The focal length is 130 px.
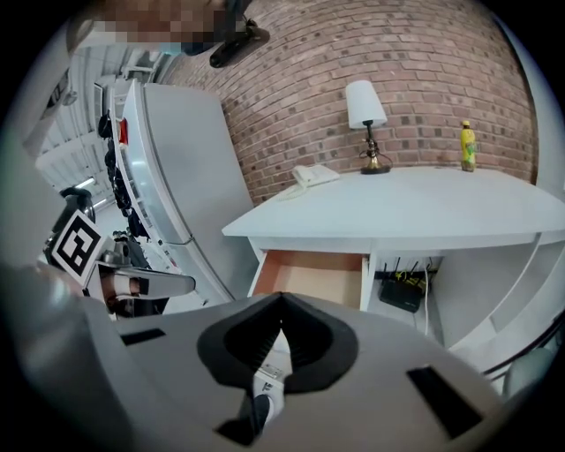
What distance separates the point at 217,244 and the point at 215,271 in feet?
0.49

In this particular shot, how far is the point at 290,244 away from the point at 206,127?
0.80 meters

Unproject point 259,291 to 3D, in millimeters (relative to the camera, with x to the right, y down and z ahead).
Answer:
(-74, 196, 371)

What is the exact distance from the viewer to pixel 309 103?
1.765 feet

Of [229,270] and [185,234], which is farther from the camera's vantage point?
[229,270]

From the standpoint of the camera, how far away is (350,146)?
570mm

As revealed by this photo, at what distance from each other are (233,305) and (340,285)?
13.75 inches

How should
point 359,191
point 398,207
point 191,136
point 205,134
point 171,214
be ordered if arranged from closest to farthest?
point 398,207
point 359,191
point 171,214
point 191,136
point 205,134

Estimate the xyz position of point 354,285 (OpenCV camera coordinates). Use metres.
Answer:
(0.192, 0.163, 0.325)

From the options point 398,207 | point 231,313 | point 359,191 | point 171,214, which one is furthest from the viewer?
point 171,214

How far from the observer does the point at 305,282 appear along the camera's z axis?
39.9cm

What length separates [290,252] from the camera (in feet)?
1.18

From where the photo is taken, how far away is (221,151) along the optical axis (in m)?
0.69

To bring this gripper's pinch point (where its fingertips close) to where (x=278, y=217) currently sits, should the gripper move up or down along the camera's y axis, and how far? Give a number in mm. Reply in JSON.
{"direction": "up", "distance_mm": 73}

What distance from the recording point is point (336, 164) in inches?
25.43

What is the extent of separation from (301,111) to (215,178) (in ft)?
1.95

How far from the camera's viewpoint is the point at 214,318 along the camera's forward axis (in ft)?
0.19

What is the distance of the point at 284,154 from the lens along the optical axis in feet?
2.42

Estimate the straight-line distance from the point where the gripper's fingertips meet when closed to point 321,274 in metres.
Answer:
0.32

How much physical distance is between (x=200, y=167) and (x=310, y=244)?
0.67 meters

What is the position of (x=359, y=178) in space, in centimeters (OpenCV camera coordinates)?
(28.8, -18.3, 45.5)

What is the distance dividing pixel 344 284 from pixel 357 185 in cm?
29.8

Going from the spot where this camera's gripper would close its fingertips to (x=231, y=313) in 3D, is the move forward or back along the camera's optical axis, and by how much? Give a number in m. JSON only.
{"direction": "back", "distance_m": 0.041}

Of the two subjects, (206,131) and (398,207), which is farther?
(206,131)

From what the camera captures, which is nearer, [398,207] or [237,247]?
[398,207]

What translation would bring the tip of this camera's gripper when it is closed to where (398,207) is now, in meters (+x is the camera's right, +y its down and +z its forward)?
(0.213, -0.088, 0.090)

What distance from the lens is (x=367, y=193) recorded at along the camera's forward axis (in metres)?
0.29
